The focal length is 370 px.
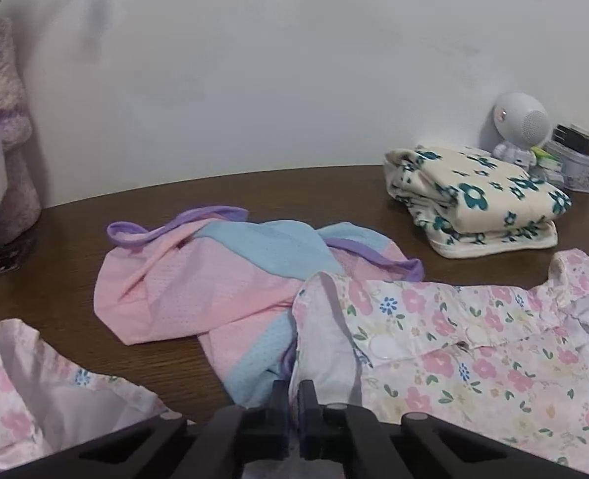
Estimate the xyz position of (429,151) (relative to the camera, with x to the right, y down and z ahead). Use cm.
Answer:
(13.4, -9.2, 34.6)

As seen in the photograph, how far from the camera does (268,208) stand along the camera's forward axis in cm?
34.7

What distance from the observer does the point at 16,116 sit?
0.928ft

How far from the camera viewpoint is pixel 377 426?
85 millimetres

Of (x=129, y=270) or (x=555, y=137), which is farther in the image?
(x=555, y=137)

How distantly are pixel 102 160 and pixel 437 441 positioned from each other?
1.473 feet

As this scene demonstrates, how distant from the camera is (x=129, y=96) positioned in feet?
1.23

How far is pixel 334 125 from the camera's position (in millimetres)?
450

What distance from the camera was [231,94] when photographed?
40.5 centimetres

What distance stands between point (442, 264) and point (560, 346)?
11.5 centimetres

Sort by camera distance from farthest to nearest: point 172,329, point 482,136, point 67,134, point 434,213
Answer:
point 482,136 > point 67,134 > point 434,213 > point 172,329

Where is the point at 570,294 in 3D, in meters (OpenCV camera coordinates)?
(0.208, 0.032, 0.219)

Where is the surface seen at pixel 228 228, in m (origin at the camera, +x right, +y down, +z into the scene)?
(-0.045, -0.008, 0.246)

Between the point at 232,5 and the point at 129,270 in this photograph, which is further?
the point at 232,5

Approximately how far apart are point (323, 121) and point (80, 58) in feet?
1.00

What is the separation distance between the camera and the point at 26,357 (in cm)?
12.9

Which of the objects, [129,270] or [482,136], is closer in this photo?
[129,270]

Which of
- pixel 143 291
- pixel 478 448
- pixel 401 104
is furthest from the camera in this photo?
pixel 401 104

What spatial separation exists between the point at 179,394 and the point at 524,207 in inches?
11.95

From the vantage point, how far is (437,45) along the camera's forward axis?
42.0cm

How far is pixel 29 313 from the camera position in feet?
0.71

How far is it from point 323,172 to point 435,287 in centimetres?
25.4

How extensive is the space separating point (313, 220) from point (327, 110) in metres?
0.19
